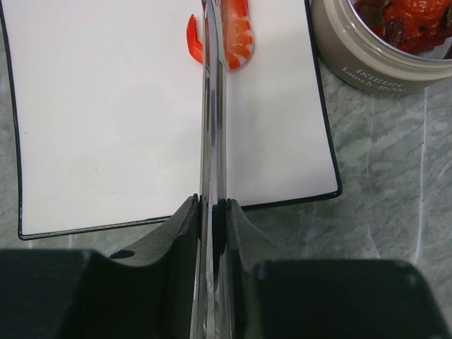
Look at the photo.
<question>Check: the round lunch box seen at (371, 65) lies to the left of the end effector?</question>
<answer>no</answer>
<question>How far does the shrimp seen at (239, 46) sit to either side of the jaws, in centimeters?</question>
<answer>Estimate: 1.4 cm to the right.</answer>
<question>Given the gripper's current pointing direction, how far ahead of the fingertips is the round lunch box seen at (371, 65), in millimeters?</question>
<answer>74 mm.</answer>
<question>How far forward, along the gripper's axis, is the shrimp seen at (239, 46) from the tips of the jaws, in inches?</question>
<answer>Roughly 4.1 in.</answer>
